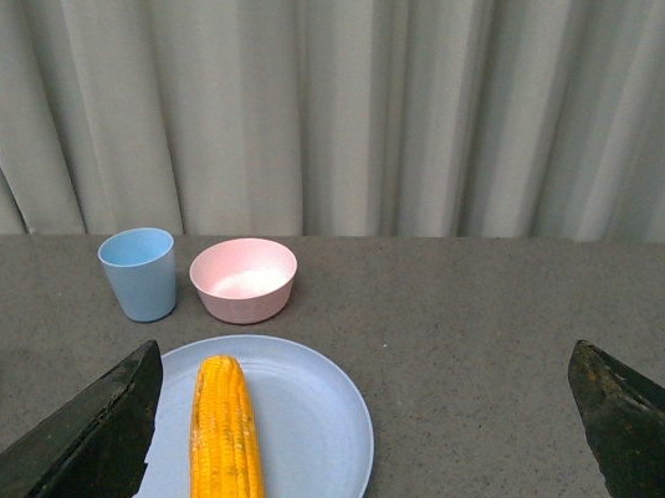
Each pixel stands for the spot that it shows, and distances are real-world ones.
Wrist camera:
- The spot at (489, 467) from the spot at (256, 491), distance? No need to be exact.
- About 7 in
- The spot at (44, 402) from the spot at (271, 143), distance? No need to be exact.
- About 15 in
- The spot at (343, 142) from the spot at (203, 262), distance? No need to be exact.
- About 9 in
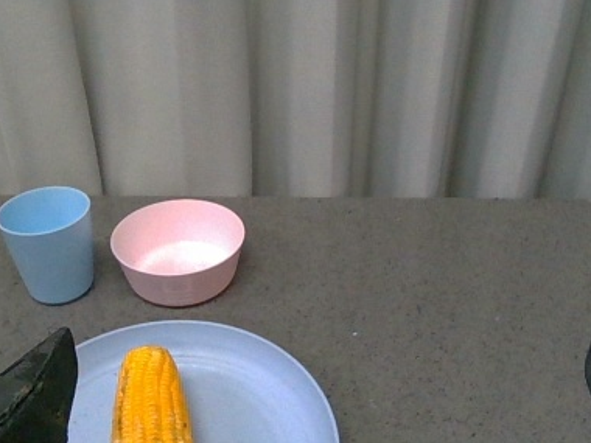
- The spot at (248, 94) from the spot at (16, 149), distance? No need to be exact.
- About 10 in
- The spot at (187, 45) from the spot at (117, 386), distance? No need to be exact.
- About 13 in
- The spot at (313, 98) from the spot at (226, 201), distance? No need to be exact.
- About 6 in
